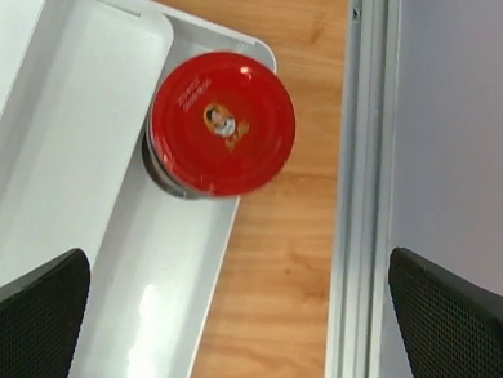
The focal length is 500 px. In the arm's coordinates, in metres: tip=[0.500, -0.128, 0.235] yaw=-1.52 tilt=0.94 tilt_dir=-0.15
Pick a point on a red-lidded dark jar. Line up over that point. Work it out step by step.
Red-lidded dark jar: pixel (222, 124)
Where the gripper would land: (166, 232)
Error right in the picture ≈ 0.011 m
Error up in the picture ≈ 0.053 m
Picture right, in the arm's axes = (cos(yaw), sin(yaw)) = (cos(-1.52), sin(-1.52)) = (0.051, -0.999)
Picture up, in the arm's axes = (-sin(yaw), cos(yaw)) = (0.999, 0.051)
Move = error right × picture right + error up × picture up = 0.011 × (0.051, -0.999) + 0.053 × (0.999, 0.051) = (0.054, -0.008) m
New position = tip + move = (0.500, -0.128) + (0.054, -0.008) = (0.554, -0.136) m
Length of the move = √(0.054² + (-0.008)²) = 0.055 m
Lined up before the move (within 0.02 m)? 0.055 ≥ 0.02, so no
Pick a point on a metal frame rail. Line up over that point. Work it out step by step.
Metal frame rail: pixel (359, 204)
Where the gripper would land: (166, 232)
Error right in the picture ≈ 0.161 m
Error up in the picture ≈ 0.021 m
Picture right, in the arm's axes = (cos(yaw), sin(yaw)) = (cos(-1.52), sin(-1.52)) = (0.051, -0.999)
Picture up, in the arm's axes = (-sin(yaw), cos(yaw)) = (0.999, 0.051)
Move = error right × picture right + error up × picture up = 0.161 × (0.051, -0.999) + 0.021 × (0.999, 0.051) = (0.029, -0.160) m
New position = tip + move = (0.500, -0.128) + (0.029, -0.160) = (0.529, -0.288) m
Length of the move = √(0.029² + (-0.160)²) = 0.163 m
Lined up before the move (within 0.02 m)? 0.163 ≥ 0.02, so no
